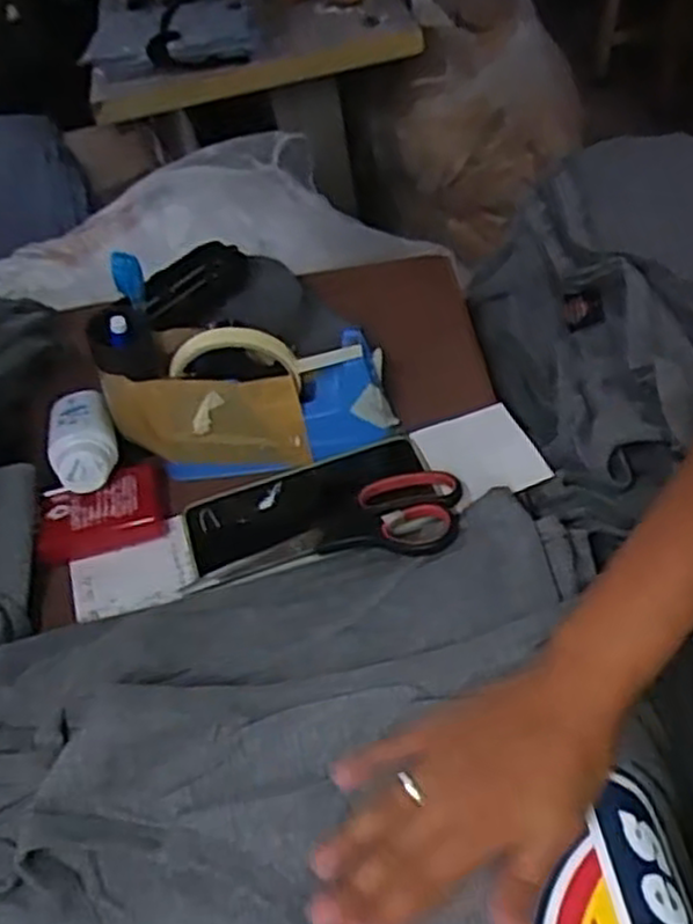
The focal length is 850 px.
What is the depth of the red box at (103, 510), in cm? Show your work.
Endpoints: (37, 533), (164, 496)
Real size ≈ 8.9 cm
Size in pixels = √((164 − 37)² + (533 − 496)²) = 132 px
Distance from the camera = focal length × real size ÷ size in pixels = 850 × 8.9 ÷ 132 = 57.3 cm
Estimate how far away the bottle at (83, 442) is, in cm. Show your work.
Endpoints: (84, 389), (84, 494)
Real size ≈ 7.3 cm
Size in pixels = 494 − 389 = 105 px
Distance from the camera = focal length × real size ÷ size in pixels = 850 × 7.3 ÷ 105 = 59.1 cm
